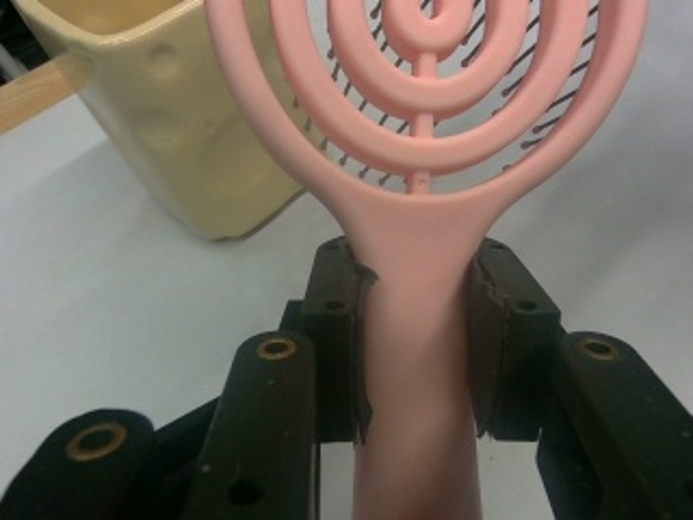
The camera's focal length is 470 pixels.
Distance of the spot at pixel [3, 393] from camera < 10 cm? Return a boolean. false
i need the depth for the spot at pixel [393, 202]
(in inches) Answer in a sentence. The camera is separated from the spot at pixel [393, 202] by 2.9 in.
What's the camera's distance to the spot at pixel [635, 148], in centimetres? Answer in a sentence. The spot at pixel [635, 148] appears at a camera distance of 23.8 cm.
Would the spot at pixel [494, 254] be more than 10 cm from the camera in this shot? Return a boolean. false
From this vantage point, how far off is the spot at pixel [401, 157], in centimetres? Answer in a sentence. Looking through the camera, the spot at pixel [401, 157] is about 7.2 cm away.
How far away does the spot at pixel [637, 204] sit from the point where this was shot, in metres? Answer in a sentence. In camera coordinates, the spot at pixel [637, 204] has a depth of 0.219 m.
